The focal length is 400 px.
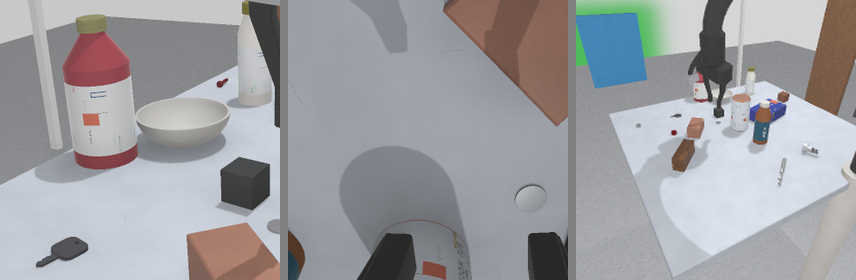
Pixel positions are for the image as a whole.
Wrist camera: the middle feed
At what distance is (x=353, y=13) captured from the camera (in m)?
0.20

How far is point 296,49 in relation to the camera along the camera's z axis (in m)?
0.21

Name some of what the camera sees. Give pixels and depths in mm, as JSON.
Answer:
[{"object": "coin", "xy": [530, 198], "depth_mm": 242}]

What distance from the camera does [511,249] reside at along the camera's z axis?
0.26 m

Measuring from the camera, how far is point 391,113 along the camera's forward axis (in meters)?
0.23

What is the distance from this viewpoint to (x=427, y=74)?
0.706 feet

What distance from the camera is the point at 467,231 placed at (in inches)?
10.11

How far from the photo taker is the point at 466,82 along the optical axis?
0.708ft
